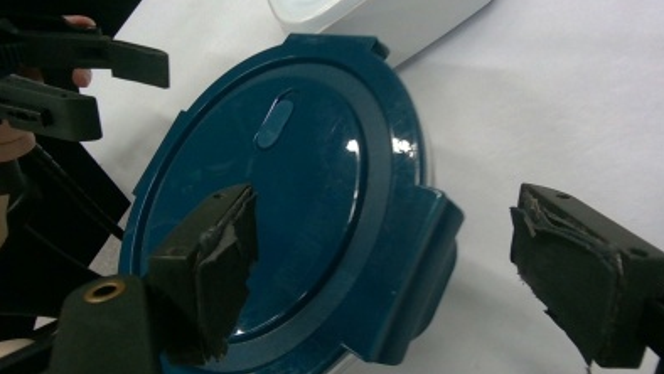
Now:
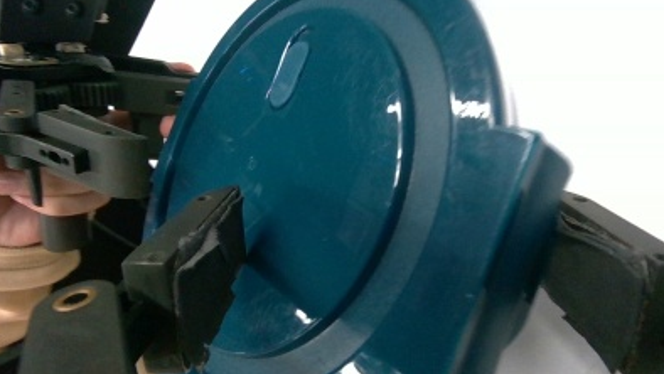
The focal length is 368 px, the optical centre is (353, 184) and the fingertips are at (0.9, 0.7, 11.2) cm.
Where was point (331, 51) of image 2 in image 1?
[311, 113]
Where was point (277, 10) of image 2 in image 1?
[267, 70]
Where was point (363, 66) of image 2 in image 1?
[334, 129]
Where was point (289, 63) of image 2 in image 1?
[275, 115]
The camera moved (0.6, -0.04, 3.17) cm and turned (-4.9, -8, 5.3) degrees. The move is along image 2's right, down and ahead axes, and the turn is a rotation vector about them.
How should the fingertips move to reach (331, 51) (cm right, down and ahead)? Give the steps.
In image 1: (311, 113)
Lens distortion: small
Without the rotation = (311, 113) rotated by (4.9, 8, -5.3) degrees = (354, 82)
Shift in y = 82 − 51 = 31 px
Pixels from centre = 82 − 184 = -102 px
Depth = (focal length × move down − pixels from centre × move ahead) / shift = (368 × (-0.04) − (-102) × 3.17) / 31 = (-14.72 − (-323.34)) / 31 = 308.62 / 31 = 10.0 cm
Right of the camera = (x − centre x) × depth / focal length = (331 − 353) × 10.0 / 368 = -0.6 cm
Down from the camera = (y − centre y) × depth / focal length = (51 − 184) × 10.0 / 368 = -3.6 cm
From the fingertips = (right, down, depth) − fingertips = (-0.6, -3.6, 10.0) − (0.9, 0.7, 11.2) = (-1.5, -4.3, -1.2) cm
Would closing now pinch that exact spot? no
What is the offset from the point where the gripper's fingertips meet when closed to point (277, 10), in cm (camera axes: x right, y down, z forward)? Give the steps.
In image 1: (267, 70)
Lens distortion: small
Without the rotation = (267, 70) rotated by (4.9, 8, -5.3) degrees = (306, 44)
Shift in y = 44 − 10 = 34 px
Pixels from centre = 44 − 184 = -140 px
Depth = (focal length × move down − pixels from centre × move ahead) / shift = (368 × (-0.04) − (-140) × 3.17) / 34 = (-14.72 − (-443.8)) / 34 = 429.08 / 34 = 12.6 cm
Right of the camera = (x − centre x) × depth / focal length = (277 − 353) × 12.6 / 368 = -2.6 cm
Down from the camera = (y − centre y) × depth / focal length = (10 − 184) × 12.6 / 368 = -6.0 cm
From the fingertips = (right, down, depth) − fingertips = (-2.6, -6.0, 12.6) − (0.9, 0.7, 11.2) = (-3.5, -6.7, 1.4) cm
Would closing now pinch that exact spot? no
